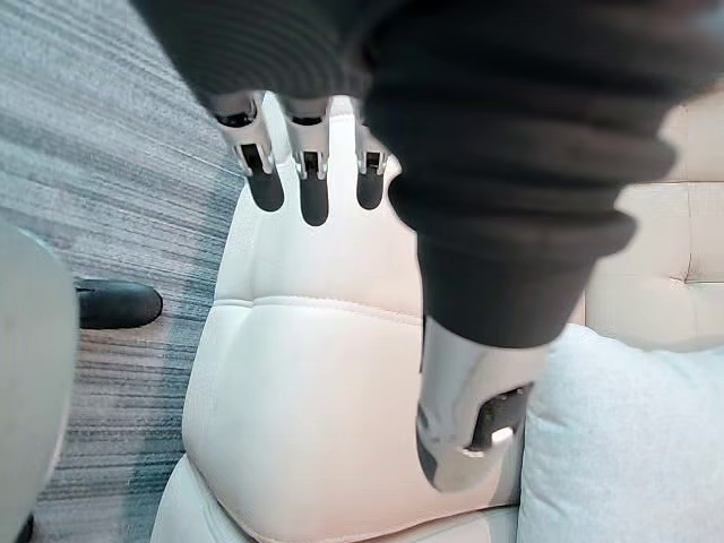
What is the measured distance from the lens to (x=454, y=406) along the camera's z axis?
0.079 m

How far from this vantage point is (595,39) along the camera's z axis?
4.3 cm

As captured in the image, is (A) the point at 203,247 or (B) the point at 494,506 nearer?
(B) the point at 494,506

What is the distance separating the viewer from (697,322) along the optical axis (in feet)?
1.938

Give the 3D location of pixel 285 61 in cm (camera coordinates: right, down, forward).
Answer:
(-1.7, -4.2, 6.7)

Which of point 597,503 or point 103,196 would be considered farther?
point 103,196

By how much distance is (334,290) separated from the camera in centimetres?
33.8

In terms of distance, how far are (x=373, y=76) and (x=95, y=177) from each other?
62.8cm

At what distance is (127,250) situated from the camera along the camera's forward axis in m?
0.532

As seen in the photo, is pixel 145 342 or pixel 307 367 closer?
pixel 307 367

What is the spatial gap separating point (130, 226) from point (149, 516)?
0.451 metres

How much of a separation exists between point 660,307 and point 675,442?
0.309m

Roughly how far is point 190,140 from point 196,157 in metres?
0.029

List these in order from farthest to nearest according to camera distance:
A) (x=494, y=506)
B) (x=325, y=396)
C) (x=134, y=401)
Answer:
(x=134, y=401), (x=494, y=506), (x=325, y=396)

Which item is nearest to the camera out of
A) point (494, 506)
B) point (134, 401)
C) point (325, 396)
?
point (325, 396)

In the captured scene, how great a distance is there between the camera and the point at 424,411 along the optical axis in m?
0.084

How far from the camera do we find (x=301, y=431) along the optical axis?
32.0cm

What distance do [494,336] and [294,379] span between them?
0.303 metres

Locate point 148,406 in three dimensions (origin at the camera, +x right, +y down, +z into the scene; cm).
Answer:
(-34.9, 20.0, 53.9)

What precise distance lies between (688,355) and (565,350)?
0.612ft

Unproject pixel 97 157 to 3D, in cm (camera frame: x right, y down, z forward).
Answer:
(-41.3, -18.3, 52.0)

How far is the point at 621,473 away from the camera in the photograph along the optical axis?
0.379m

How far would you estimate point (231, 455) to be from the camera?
1.180 feet
